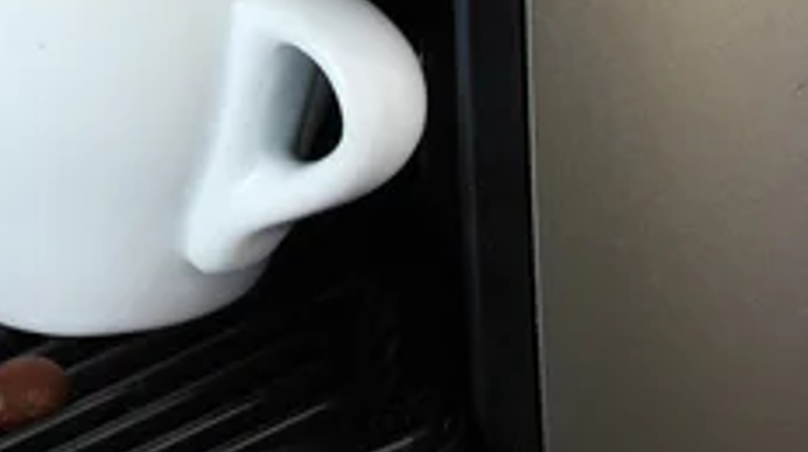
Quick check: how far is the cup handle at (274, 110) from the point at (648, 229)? Around 4.2 centimetres.
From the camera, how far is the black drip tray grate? 61.6 centimetres, roughly.
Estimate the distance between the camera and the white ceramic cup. 59.3 centimetres or so.
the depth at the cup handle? Close to 60.4 centimetres.
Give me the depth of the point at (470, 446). Roughly 60.6 centimetres from the viewpoint.
